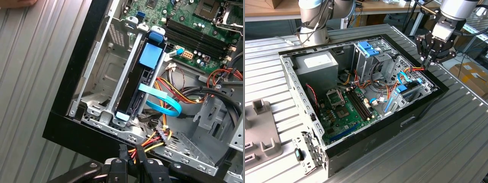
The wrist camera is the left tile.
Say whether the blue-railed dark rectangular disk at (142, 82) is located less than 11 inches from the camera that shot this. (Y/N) Y
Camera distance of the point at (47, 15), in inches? ~13.5 inches
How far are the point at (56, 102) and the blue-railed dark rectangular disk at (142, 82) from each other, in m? ~0.108 metres
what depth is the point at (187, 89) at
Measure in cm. ~29.1 centimetres
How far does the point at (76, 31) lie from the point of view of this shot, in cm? ~34.4 centimetres
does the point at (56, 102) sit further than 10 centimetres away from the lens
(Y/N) Y
